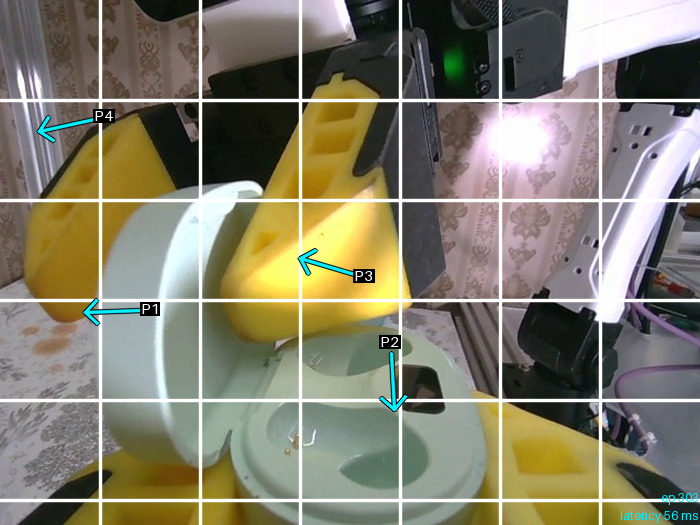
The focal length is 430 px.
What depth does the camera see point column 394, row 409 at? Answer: 65 millimetres
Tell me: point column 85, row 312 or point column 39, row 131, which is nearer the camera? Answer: point column 85, row 312
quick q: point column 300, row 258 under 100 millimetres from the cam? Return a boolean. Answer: true
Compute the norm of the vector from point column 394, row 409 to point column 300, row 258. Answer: 32 millimetres
